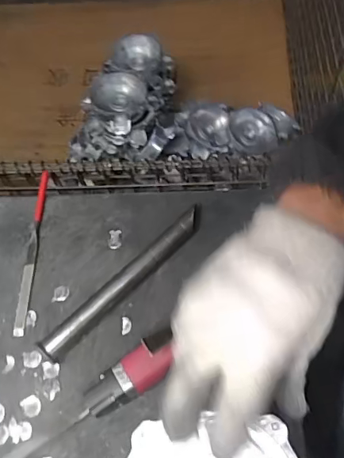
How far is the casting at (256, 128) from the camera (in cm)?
111.9
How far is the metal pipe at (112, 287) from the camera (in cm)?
41.4
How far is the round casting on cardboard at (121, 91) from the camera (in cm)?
99.1
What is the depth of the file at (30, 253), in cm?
44.2
